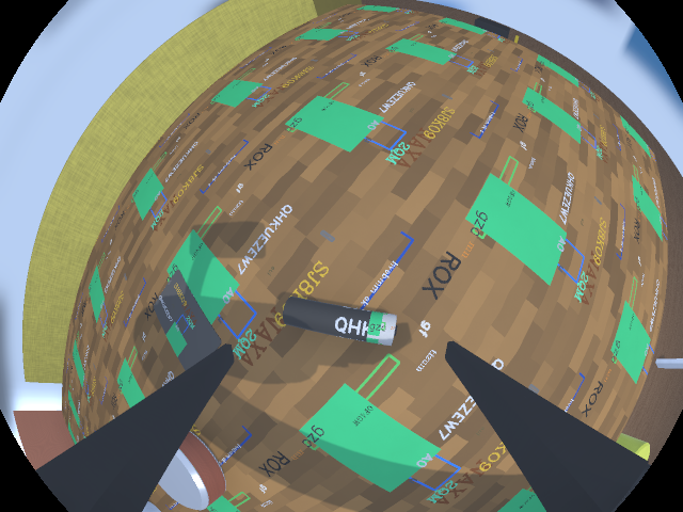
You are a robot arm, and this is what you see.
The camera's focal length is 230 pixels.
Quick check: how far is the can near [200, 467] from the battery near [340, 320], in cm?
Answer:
Between the can near [200, 467] and the battery near [340, 320], the distance is 17.1cm.
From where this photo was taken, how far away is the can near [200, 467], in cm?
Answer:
The can near [200, 467] has a depth from the camera of 10.2cm.
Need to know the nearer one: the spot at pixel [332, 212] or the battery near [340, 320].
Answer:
Of the spot at pixel [332, 212] and the battery near [340, 320], the one in front from the camera's view is the battery near [340, 320].
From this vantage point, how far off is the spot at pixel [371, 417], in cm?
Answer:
In camera coordinates, the spot at pixel [371, 417] has a depth of 12.1cm.
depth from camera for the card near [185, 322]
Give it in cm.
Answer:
The card near [185, 322] has a depth from the camera of 16.2cm.
